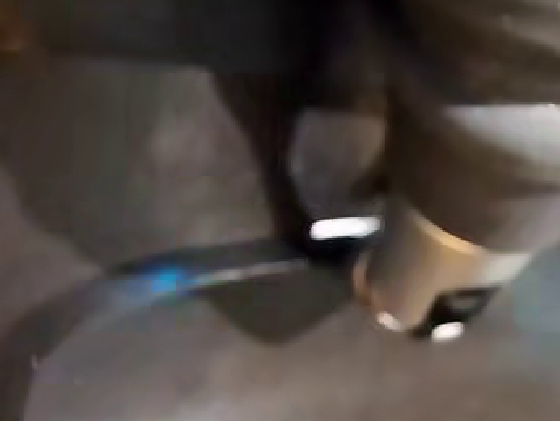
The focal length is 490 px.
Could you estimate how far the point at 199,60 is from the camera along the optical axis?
4.10 inches

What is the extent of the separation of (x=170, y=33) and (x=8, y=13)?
1.14 inches

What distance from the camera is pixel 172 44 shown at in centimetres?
9.9

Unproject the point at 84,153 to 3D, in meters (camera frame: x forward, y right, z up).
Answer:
(0.097, -0.039, 0.012)

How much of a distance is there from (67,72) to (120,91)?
10mm

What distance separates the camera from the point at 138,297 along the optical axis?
10.6 centimetres

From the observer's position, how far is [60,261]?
10.0cm

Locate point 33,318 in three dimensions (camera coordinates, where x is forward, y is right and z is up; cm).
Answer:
(10.0, -4.8, -2.1)

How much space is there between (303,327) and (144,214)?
0.164ft

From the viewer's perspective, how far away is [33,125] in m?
0.092

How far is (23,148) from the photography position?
0.092 m

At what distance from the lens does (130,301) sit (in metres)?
0.106

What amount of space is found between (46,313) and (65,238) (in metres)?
0.015

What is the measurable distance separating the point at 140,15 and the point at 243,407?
9.1 cm

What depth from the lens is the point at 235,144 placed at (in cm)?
12.0

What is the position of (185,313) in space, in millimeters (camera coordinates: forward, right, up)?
(110, -21, -22)

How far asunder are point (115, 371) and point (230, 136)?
5.8 centimetres

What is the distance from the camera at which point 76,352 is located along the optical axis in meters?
0.104
